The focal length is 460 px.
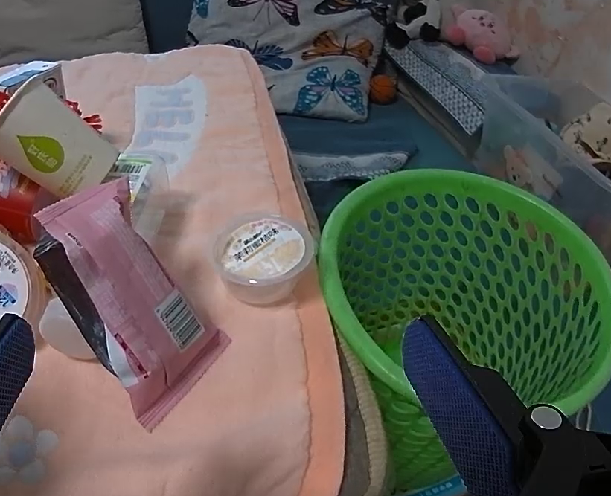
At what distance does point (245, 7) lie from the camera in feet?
3.90

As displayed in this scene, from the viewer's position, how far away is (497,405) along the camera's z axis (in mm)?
81

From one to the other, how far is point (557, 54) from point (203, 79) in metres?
0.91

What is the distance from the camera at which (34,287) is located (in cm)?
24.9

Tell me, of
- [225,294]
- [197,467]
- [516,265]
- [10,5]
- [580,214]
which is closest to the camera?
[197,467]

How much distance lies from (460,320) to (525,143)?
44.4 centimetres

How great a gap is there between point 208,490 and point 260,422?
0.05 m

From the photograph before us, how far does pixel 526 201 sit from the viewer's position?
0.42 m

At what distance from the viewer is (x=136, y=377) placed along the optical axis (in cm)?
21.8

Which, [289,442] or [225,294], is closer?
[289,442]

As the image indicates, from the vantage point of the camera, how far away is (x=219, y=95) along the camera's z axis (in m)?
0.55

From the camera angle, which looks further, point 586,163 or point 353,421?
point 586,163

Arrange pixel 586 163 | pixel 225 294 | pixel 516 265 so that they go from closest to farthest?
pixel 225 294 → pixel 516 265 → pixel 586 163

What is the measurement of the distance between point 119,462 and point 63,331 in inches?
3.14

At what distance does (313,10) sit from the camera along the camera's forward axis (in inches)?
48.50

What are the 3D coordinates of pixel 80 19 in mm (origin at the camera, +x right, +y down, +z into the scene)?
(-627, -651, 1079)

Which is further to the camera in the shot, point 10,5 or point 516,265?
point 10,5

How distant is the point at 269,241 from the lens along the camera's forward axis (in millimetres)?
303

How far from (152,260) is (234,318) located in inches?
3.07

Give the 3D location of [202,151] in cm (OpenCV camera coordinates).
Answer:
(-10.2, -9.7, 44.4)

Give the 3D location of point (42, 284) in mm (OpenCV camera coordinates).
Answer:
(-166, 27, 259)

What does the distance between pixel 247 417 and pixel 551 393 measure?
0.28 m

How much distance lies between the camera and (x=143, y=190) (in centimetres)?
30.7
